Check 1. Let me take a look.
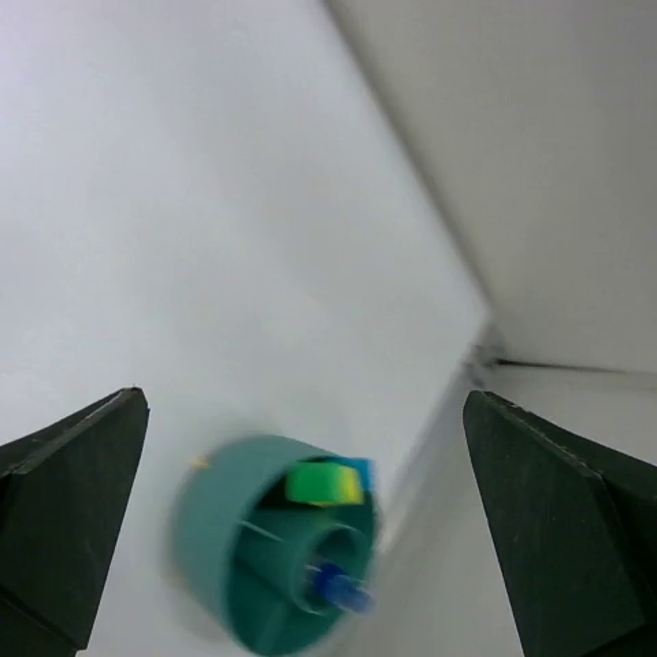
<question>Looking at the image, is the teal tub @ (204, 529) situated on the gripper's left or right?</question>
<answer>left</answer>
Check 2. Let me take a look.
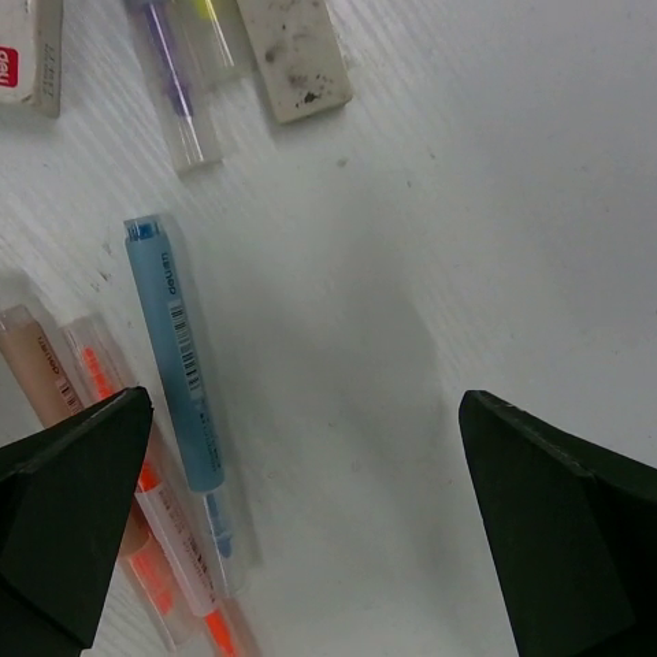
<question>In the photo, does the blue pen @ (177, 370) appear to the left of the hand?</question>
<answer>yep</answer>
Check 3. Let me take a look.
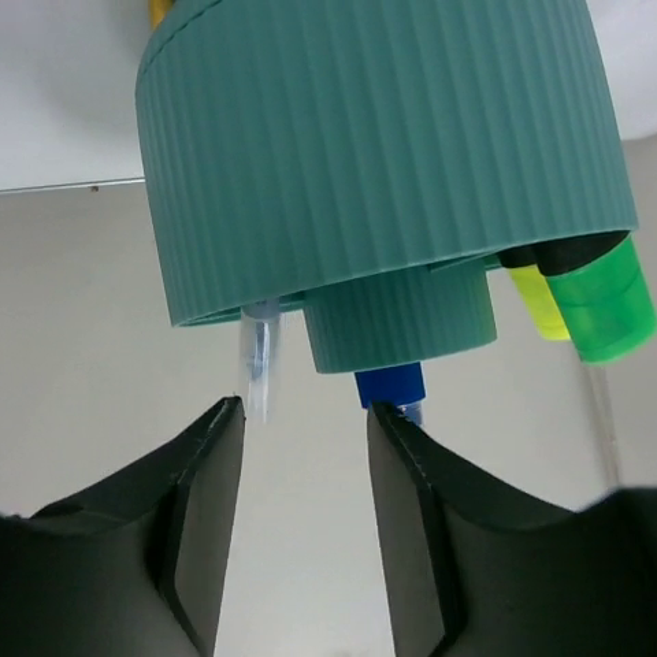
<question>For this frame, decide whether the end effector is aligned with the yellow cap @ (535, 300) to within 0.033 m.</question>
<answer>nope</answer>
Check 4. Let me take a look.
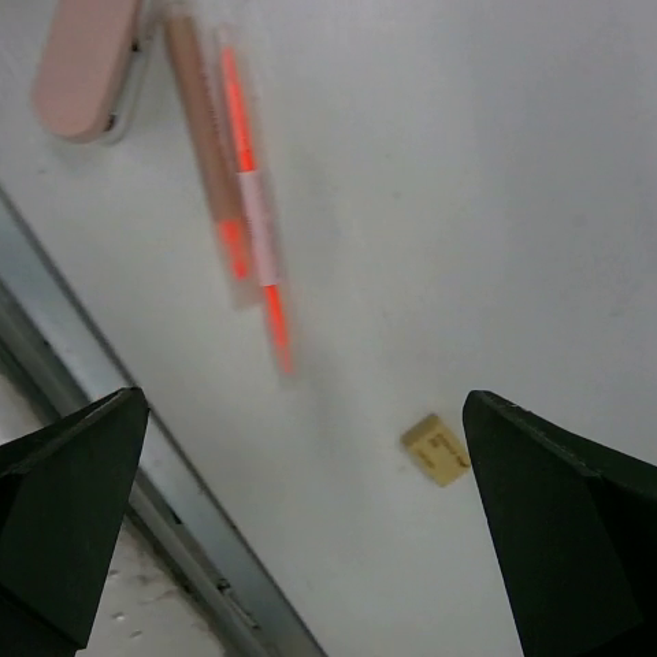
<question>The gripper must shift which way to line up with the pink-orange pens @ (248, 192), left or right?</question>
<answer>left</answer>
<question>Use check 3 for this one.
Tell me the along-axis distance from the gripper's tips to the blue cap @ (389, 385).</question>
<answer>0.016 m</answer>
